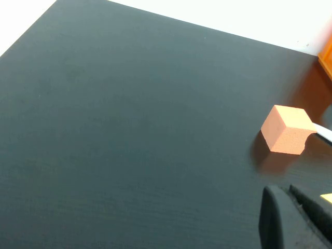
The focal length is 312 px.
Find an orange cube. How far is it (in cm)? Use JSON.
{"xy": [285, 130], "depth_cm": 32.9}
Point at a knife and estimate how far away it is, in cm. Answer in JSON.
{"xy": [324, 132], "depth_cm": 39.7}
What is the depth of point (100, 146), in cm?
29.6
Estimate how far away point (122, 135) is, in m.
0.314
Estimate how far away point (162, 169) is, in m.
0.292
